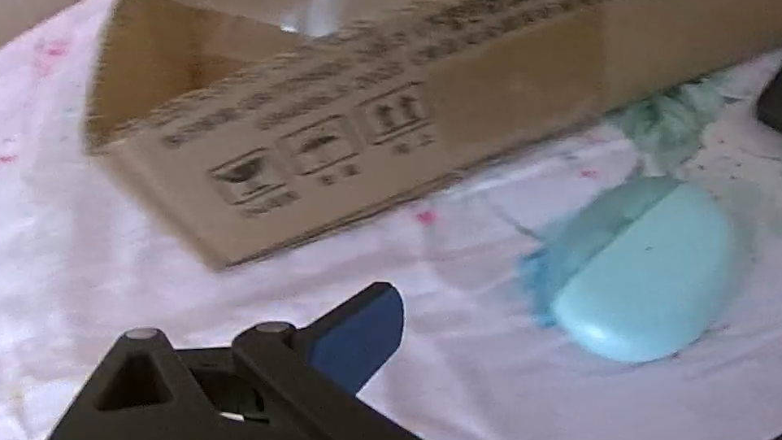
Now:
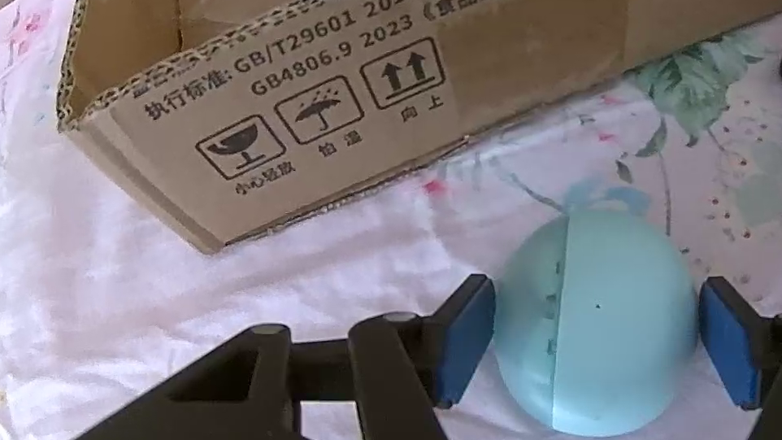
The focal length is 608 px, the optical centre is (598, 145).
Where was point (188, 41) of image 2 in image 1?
[202, 78]
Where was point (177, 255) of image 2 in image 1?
[189, 272]
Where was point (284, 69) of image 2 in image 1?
[288, 108]
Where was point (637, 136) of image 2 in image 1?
[616, 172]
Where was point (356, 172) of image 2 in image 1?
[353, 201]
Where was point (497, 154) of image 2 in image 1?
[485, 187]
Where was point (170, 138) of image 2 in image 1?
[185, 166]
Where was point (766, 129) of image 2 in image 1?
[740, 168]
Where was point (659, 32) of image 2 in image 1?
[637, 75]
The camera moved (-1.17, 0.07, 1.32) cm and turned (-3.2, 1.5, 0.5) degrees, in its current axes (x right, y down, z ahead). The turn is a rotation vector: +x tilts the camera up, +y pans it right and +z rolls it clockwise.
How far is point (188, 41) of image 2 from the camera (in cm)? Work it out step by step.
In image 1: (202, 78)
Lens distortion: too large to triangulate
Depth ≈ 19.1 cm
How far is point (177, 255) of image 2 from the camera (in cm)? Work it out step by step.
In image 1: (189, 272)
Lens distortion: too large to triangulate
Depth ≈ 16.3 cm
